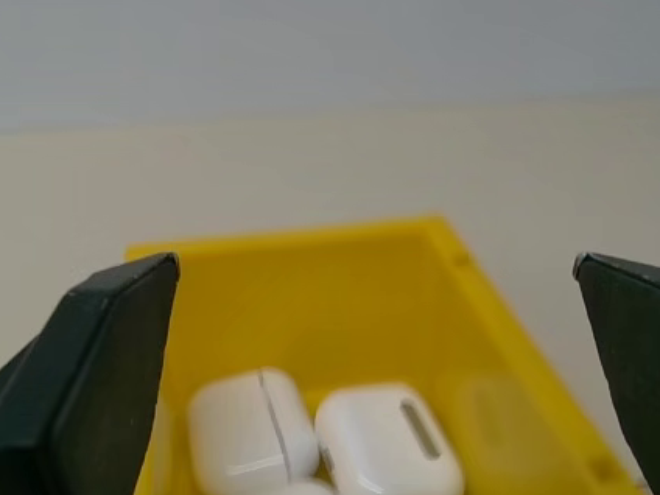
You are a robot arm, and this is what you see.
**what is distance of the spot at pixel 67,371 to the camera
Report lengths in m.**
approximately 0.064 m

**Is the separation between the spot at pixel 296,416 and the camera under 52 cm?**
yes

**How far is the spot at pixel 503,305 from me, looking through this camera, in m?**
approximately 0.187 m

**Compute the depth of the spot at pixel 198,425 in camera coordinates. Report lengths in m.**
approximately 0.210 m

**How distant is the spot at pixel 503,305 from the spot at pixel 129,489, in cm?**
approximately 13.6 cm

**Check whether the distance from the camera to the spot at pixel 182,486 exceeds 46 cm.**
no

